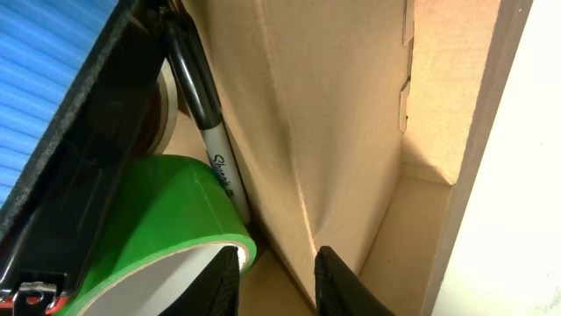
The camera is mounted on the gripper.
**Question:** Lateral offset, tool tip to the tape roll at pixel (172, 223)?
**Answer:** Left: 1.6in.

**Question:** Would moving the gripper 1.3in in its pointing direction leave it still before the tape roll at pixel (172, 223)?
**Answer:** No.

